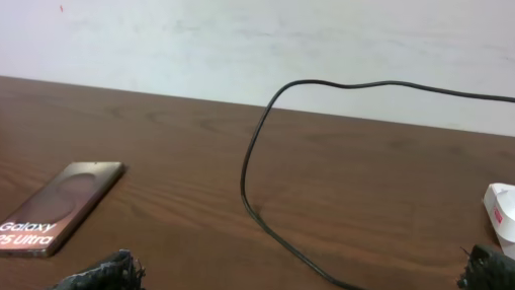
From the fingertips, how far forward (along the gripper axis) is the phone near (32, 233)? Still 7.5 in.
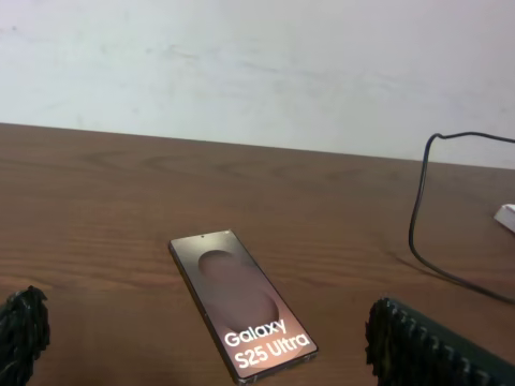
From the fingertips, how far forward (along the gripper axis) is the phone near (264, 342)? Still 5.0 in.
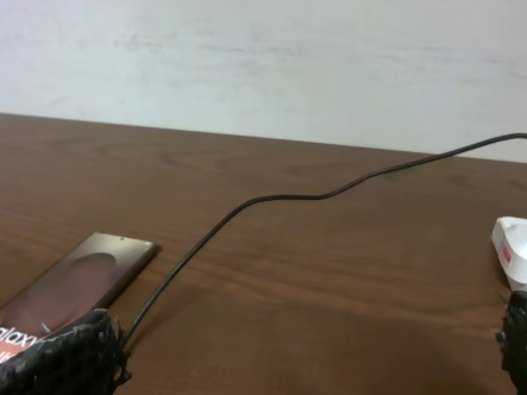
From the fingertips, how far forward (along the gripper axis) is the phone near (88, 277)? Still 7.8 in.
